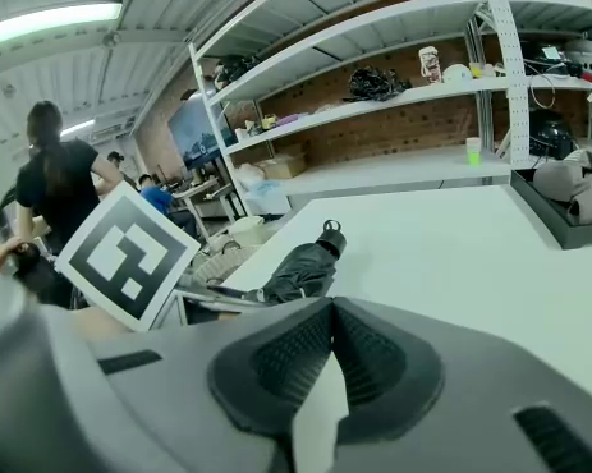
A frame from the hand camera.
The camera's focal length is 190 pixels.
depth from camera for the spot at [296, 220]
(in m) Approximately 0.469 metres.
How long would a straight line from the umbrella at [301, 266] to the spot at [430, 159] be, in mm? approx 1228 millimetres
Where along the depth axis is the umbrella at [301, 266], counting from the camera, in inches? Approximately 8.1 inches.
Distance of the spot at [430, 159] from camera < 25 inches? nope
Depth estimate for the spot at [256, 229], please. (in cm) About 160.8 centimetres.
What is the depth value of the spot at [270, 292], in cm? About 19.0 centimetres.
